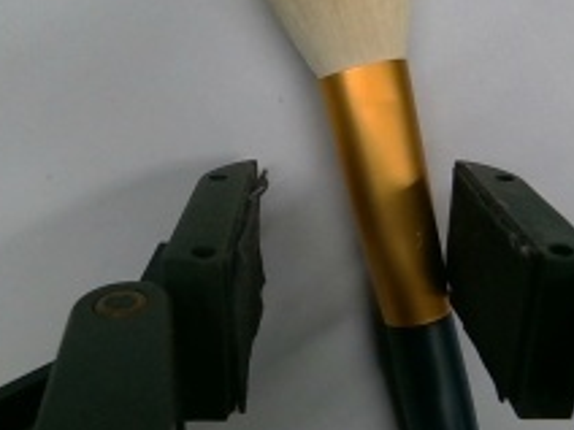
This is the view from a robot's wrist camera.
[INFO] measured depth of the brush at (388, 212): 10 cm
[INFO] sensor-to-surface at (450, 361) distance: 10 cm
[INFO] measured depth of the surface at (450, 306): 10 cm
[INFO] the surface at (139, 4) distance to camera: 10 cm
